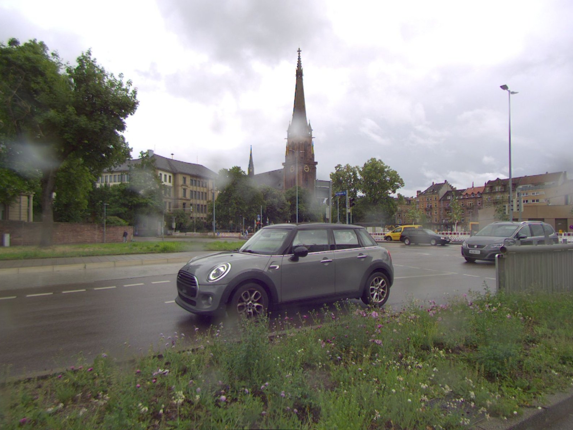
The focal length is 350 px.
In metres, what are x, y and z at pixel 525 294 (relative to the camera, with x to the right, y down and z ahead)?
(3.90, 1.24, 5.98)

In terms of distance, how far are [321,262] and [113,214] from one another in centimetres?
4821

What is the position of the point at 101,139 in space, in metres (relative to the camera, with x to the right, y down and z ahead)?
(-10.18, -3.96, 18.87)

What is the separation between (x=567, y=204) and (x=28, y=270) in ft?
172

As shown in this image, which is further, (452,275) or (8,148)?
(8,148)

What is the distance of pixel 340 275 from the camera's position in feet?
19.5

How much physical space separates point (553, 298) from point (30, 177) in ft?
111

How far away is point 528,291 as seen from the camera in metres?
6.20

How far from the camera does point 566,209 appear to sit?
4391 cm

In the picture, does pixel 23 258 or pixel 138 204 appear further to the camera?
pixel 138 204

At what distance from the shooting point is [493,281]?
582 cm

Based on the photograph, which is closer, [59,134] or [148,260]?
[148,260]

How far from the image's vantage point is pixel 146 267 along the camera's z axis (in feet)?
45.2

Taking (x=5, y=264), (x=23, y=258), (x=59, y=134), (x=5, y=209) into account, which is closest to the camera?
(x=5, y=264)

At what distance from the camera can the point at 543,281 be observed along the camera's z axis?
6.53 metres

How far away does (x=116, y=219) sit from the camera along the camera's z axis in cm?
4666

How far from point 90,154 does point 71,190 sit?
63.0ft

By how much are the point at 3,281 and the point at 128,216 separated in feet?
161

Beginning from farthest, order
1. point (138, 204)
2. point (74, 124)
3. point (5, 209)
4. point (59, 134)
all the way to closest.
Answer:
point (138, 204)
point (5, 209)
point (59, 134)
point (74, 124)

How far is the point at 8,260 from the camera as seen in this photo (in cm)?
1236

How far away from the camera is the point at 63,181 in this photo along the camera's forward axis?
3578 cm

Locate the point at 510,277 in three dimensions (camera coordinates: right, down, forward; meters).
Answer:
(3.70, 1.00, 6.05)

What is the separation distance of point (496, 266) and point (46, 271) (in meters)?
13.1
